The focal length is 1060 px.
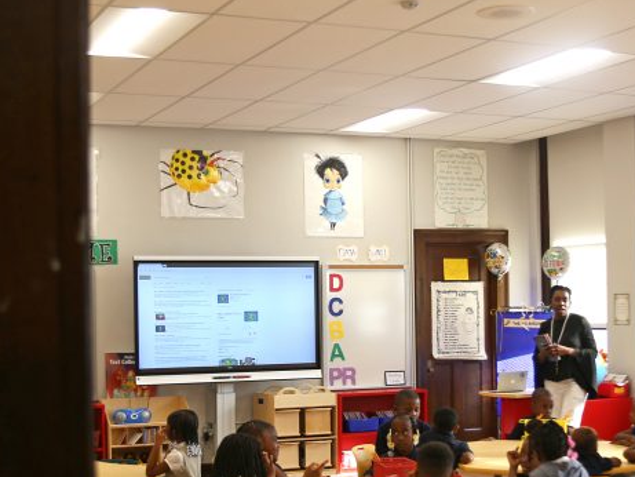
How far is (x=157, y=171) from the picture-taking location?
968cm

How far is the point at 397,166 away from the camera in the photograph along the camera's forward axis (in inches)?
420

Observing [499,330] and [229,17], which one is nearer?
[229,17]

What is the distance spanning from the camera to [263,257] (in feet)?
32.8

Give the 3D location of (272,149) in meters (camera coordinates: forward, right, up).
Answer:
(10.15, -0.44, 0.84)

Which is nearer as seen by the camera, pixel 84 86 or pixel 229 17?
pixel 84 86

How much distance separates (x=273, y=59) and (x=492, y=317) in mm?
4803

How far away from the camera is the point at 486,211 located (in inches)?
437

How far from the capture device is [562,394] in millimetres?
9119

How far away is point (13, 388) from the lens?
0.89 meters

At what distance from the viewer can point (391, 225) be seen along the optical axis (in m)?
10.6

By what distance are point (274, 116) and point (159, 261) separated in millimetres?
1641

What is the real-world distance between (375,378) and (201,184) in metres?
2.58

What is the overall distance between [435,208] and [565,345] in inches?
91.1

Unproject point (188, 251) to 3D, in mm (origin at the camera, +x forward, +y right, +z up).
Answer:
(9733, -1197, -124)

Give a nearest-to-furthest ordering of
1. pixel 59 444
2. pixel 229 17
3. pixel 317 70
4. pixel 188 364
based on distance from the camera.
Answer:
pixel 59 444, pixel 229 17, pixel 317 70, pixel 188 364

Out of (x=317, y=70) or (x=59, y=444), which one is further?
(x=317, y=70)

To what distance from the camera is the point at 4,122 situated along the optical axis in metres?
0.90

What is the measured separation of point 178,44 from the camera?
677 centimetres

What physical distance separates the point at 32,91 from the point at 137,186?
8.77 metres

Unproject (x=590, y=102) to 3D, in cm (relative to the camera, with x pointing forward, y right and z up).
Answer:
(907, 230, 114)

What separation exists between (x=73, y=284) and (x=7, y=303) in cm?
6

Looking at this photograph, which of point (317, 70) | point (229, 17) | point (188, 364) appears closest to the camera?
point (229, 17)
